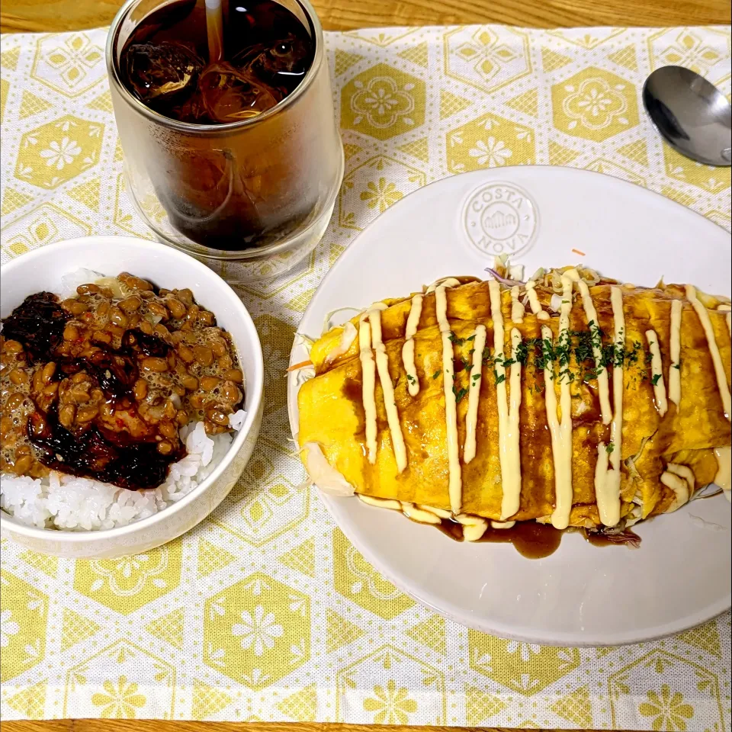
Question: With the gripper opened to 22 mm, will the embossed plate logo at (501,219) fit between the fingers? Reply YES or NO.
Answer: NO

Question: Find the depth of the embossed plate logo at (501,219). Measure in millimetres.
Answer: 498

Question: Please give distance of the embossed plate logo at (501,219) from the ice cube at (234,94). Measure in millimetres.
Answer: 131

